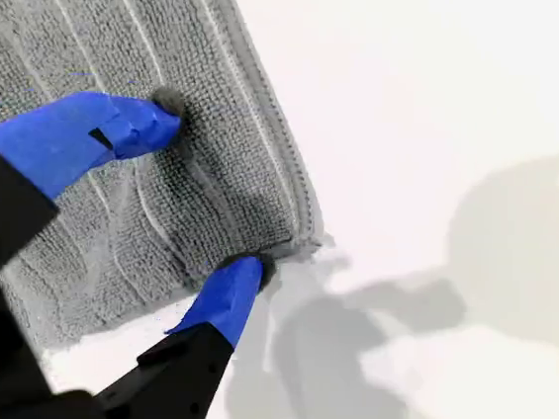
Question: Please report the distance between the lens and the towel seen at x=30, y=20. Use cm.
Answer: 16 cm or so.

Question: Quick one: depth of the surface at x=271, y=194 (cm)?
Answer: About 15 cm from the camera.

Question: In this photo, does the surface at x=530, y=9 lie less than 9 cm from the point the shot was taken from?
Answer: No.

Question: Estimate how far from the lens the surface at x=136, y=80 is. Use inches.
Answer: 6 in.

